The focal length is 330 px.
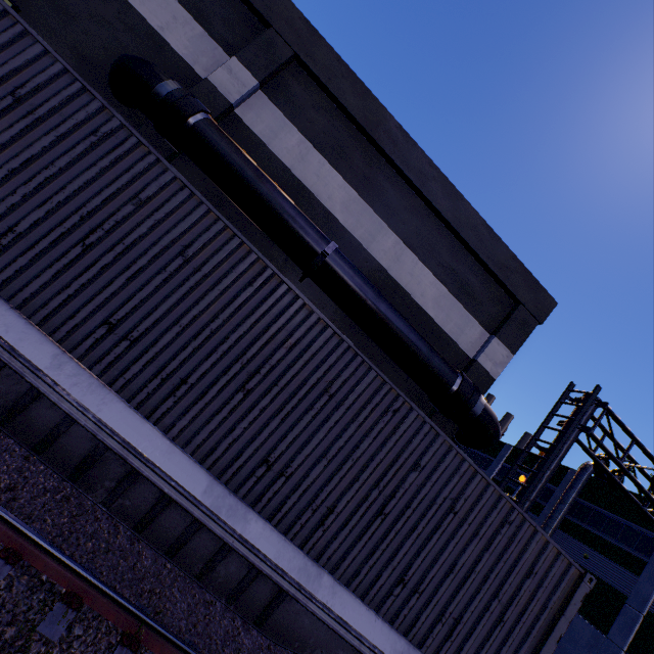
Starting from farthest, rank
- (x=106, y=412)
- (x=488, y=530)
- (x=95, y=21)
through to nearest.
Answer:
(x=95, y=21) > (x=488, y=530) > (x=106, y=412)

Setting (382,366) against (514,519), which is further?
(382,366)

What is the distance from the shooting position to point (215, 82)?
8719mm

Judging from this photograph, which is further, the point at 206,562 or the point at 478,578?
the point at 478,578

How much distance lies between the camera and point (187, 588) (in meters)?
4.82

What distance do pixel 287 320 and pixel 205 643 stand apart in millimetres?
4341

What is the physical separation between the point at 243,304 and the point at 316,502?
2730 mm

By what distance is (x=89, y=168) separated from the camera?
12.6 ft

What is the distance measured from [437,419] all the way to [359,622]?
6.32 meters

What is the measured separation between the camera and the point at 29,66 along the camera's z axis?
3789 millimetres

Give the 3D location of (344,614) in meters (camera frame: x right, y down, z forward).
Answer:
(0.22, 3.59, 4.09)

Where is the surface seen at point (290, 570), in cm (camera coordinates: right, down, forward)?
(-44, 295, 396)

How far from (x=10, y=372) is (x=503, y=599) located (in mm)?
7067

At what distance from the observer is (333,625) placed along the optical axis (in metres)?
4.01

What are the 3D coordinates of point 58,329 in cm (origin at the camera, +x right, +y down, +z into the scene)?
(-303, 3, 369)

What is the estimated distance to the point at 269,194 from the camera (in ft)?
24.9

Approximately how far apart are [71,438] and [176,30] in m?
10.6

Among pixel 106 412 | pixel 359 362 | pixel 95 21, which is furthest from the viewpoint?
pixel 95 21

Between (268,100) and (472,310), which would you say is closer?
(268,100)

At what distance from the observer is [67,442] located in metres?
3.59

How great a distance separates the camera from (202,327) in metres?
4.05

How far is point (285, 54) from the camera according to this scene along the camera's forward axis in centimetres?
920

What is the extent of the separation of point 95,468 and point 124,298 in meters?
1.93
